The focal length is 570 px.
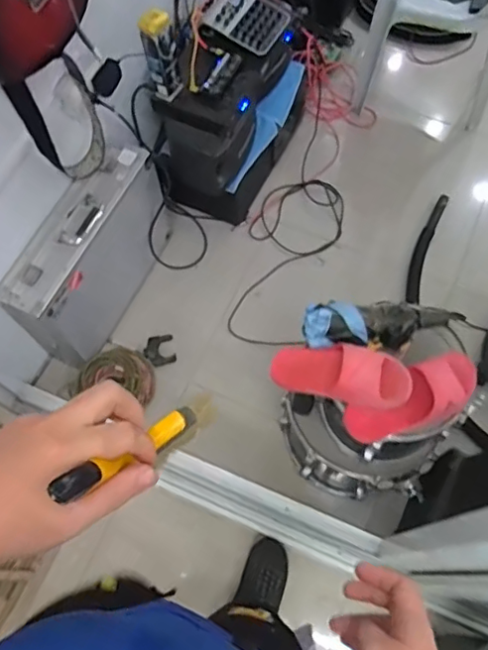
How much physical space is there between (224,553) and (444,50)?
1.969 meters

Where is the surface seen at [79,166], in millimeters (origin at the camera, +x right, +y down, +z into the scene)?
(-406, -391, 1436)

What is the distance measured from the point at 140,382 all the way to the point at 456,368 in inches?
36.28

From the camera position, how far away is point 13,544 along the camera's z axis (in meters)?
0.380

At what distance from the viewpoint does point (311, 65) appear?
1.951 metres

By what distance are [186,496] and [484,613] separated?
2.298 ft

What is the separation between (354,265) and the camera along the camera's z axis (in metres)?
1.804

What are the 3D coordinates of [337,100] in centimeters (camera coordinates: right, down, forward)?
(33.4, -79.8, 205.6)

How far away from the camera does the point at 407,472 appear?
4.041 ft

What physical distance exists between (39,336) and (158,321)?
15.40 inches

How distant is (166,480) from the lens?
1.402 m

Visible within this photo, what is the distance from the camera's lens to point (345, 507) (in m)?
1.469

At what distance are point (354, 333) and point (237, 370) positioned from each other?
2.555 feet

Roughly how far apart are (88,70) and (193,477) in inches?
38.72

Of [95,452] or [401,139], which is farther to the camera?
[401,139]

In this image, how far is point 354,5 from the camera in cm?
221.0

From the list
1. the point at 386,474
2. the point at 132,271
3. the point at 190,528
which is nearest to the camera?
the point at 386,474

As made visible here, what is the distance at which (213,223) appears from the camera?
1.860m

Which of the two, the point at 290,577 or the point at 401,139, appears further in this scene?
the point at 401,139

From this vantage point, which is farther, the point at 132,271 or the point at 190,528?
the point at 132,271

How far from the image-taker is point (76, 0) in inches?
44.61

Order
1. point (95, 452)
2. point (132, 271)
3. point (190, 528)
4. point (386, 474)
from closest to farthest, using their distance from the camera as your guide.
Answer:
point (95, 452) → point (386, 474) → point (190, 528) → point (132, 271)

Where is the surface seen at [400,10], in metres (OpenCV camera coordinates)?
(0.455, -0.916, 1.687)
